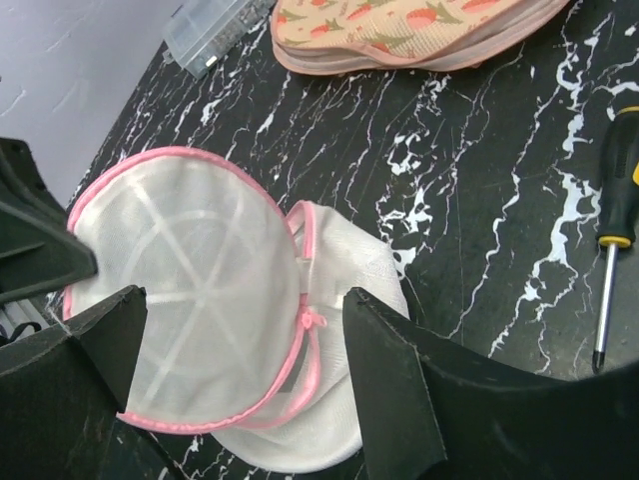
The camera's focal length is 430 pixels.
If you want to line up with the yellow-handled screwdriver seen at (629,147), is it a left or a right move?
Right.

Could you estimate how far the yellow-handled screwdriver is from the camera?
Around 24.6 centimetres.

